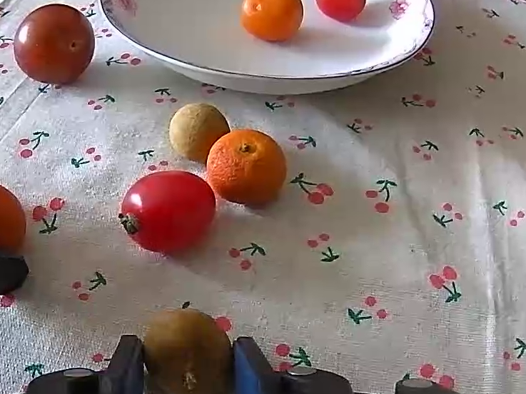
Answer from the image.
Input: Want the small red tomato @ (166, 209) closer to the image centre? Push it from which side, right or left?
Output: Left.
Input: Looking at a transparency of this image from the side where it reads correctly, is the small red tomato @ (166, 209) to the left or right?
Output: Left.
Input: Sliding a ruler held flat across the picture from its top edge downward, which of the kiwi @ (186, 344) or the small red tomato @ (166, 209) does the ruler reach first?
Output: The small red tomato.
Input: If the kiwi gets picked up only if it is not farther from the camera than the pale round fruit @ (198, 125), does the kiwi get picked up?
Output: Yes.
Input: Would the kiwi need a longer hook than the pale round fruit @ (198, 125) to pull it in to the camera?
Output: No.
